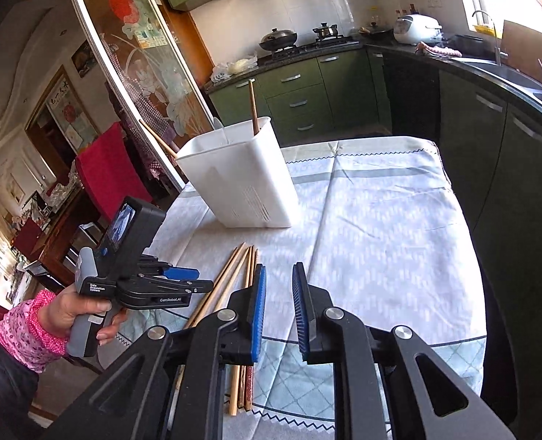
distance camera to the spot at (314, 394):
17.5 centimetres
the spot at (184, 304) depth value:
22.1 centimetres
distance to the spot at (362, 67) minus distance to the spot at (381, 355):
124.1 centimetres
